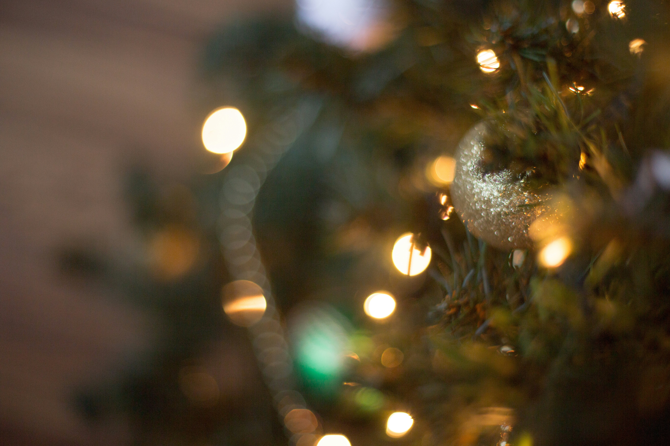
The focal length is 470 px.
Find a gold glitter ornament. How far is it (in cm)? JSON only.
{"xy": [494, 196], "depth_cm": 21.4}
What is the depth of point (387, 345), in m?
0.263
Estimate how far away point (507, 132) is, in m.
0.209
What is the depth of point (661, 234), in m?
0.179
